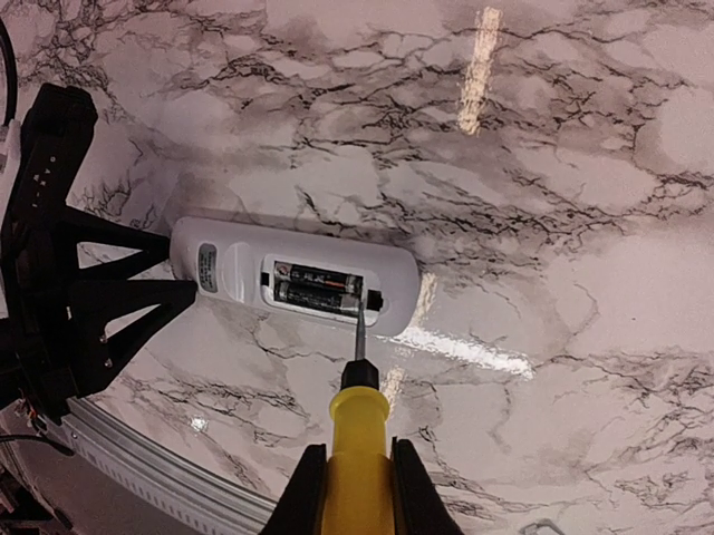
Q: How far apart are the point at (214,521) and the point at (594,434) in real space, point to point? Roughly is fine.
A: around 0.35 m
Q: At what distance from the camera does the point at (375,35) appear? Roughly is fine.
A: around 0.16 m
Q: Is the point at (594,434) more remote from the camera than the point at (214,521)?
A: no
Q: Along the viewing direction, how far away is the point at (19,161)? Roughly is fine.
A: around 0.10 m
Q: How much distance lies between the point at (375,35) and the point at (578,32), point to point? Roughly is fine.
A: around 0.10 m
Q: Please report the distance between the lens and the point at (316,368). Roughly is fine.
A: around 0.22 m
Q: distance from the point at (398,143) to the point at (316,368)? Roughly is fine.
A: around 0.14 m
